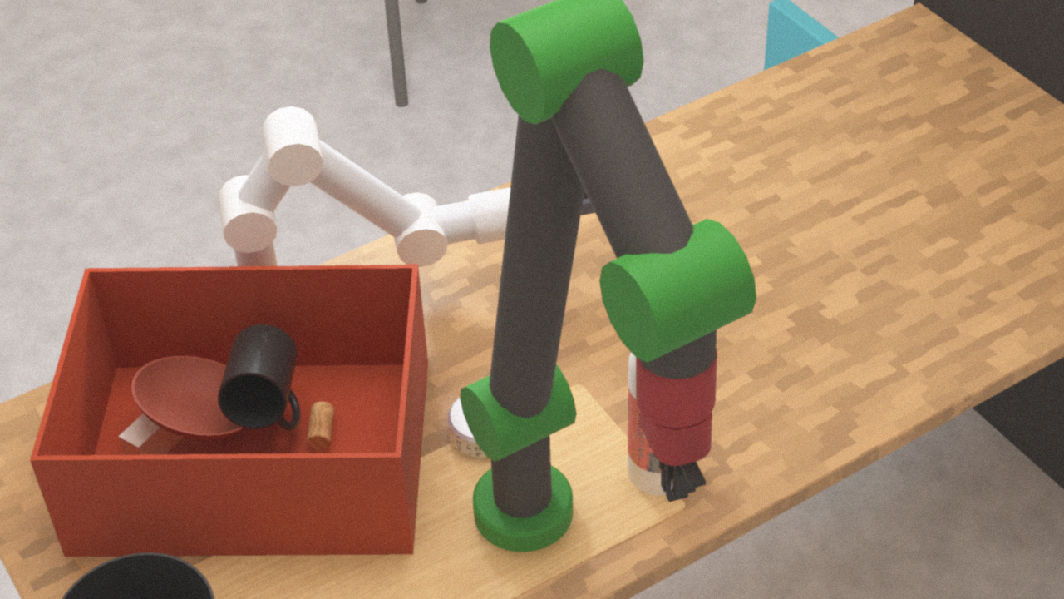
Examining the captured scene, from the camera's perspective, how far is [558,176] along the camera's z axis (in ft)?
4.941

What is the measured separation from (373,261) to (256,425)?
1.238 feet

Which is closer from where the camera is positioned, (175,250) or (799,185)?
(799,185)

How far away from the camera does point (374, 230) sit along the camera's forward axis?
340.6cm

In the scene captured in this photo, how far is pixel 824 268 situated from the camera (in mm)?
2286

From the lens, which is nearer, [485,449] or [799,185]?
[485,449]

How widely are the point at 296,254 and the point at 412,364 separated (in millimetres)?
1425

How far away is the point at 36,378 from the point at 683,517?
1.577m

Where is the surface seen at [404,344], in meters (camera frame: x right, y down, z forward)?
(-0.158, 0.056, 2.153)

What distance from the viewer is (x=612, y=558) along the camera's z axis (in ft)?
6.426

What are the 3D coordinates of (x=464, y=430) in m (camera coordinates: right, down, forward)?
(-0.080, 0.155, 2.054)

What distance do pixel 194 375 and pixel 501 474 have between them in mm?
430

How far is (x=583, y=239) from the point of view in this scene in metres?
2.341

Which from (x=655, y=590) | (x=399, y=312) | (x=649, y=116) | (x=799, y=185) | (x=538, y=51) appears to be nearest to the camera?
(x=538, y=51)

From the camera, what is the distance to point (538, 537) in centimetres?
194.9

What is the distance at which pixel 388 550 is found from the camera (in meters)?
1.965

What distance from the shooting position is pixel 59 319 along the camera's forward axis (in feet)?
10.676
